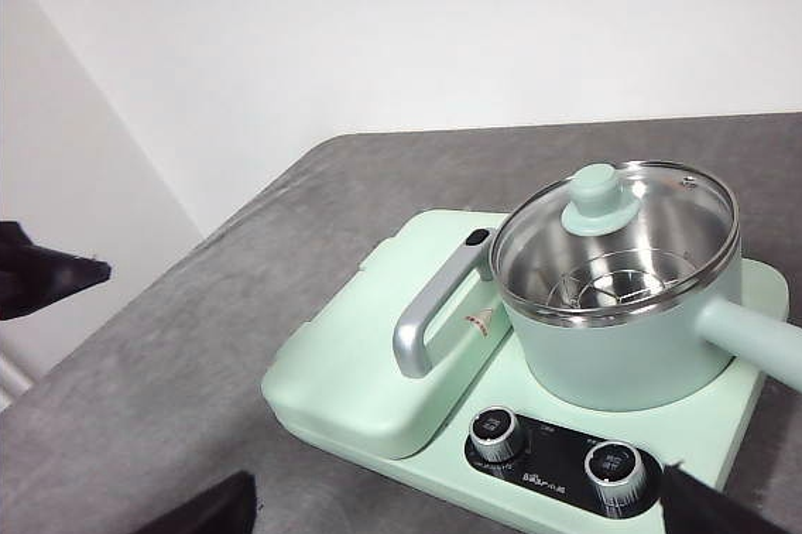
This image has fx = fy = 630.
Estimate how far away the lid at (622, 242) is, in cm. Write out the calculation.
Real span ≈ 15.4 cm
Edges: (491, 253), (737, 233)
Span in pixels = √((737 - 491)² + (253 - 233)²) = 247 px
Distance = focal length · real span / span in pixels = 630 · 15.4 / 247 = 39.3 cm
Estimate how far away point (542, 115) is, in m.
0.873
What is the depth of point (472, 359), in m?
0.480
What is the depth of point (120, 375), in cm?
77.3
